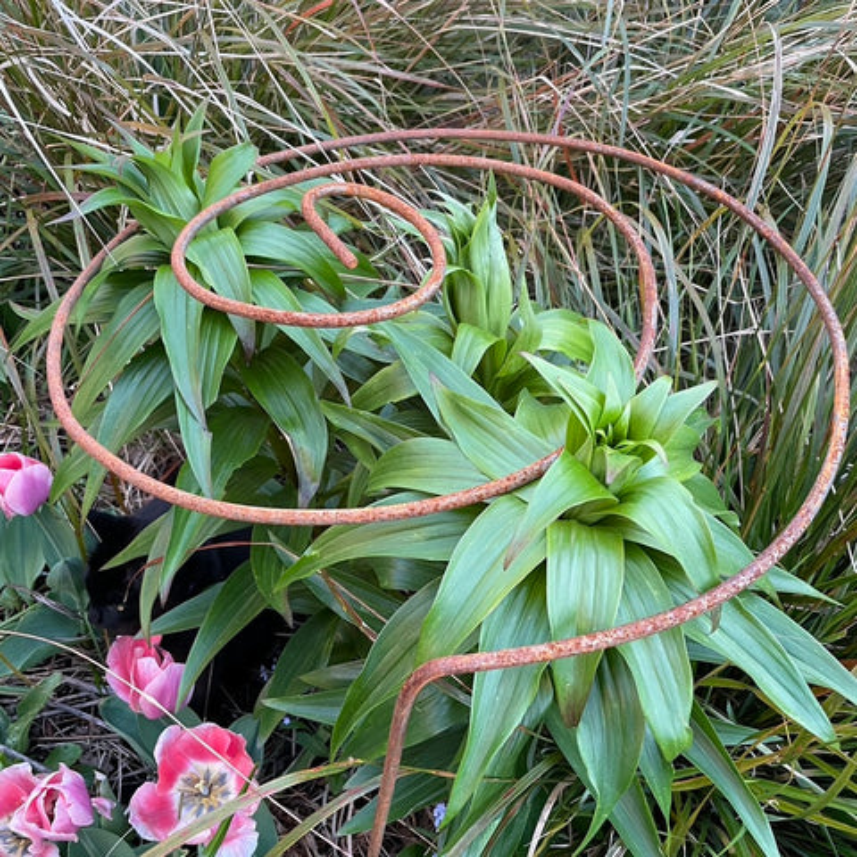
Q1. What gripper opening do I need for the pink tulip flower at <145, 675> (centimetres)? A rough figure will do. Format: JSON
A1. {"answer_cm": 5}

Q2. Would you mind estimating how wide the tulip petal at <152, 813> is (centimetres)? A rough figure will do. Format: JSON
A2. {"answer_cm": 4}

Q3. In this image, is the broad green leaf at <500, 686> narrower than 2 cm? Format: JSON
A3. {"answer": false}

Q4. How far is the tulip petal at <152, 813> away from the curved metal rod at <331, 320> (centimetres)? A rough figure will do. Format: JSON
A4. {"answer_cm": 34}

